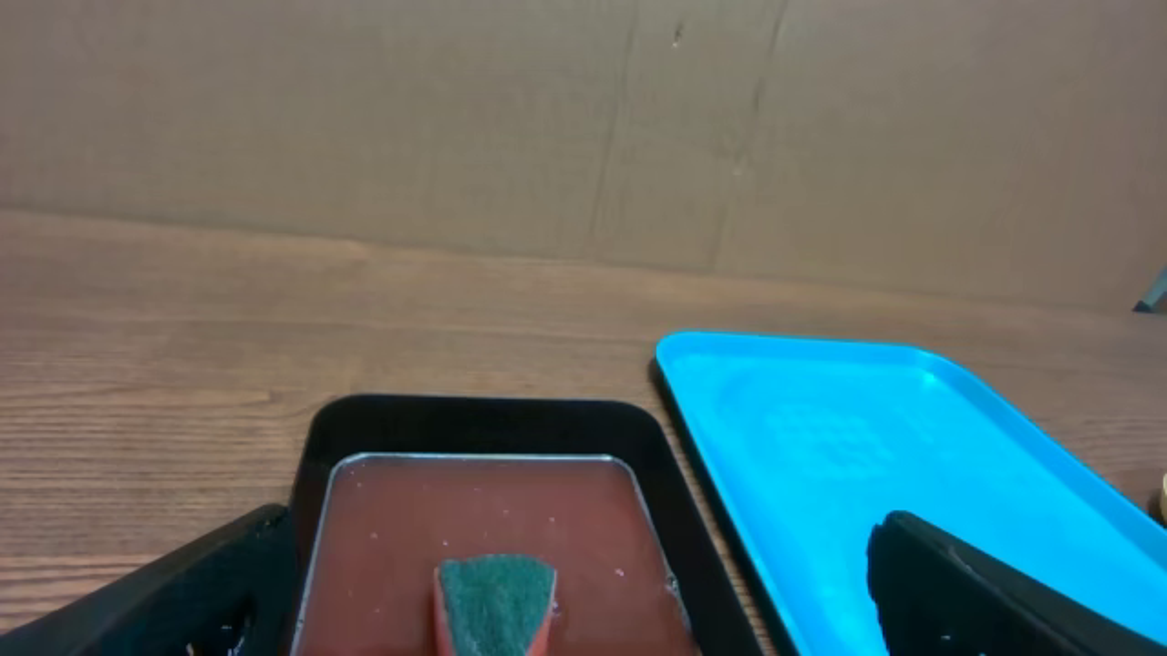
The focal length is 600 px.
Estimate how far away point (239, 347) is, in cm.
40.1
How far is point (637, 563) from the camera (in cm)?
30.2
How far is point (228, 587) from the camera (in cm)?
7.7
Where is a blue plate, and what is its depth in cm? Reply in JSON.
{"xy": [848, 430], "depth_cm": 44.3}
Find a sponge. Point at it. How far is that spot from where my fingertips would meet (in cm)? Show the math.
Where the fingertips would meet: pixel (580, 538), depth ≈ 9.5 cm
Sponge: pixel (493, 589), depth ≈ 24.5 cm
Forward = object depth − fingertip depth = 24.5 − 9.5 = 15.0 cm
Right of the fingertips ≈ -3.8 cm
Down from the fingertips ≈ 7.4 cm
Straight-line distance = √(forward² + right² + down²) = √(15.0² + (-3.8)² + 7.4²) = 17.2 cm
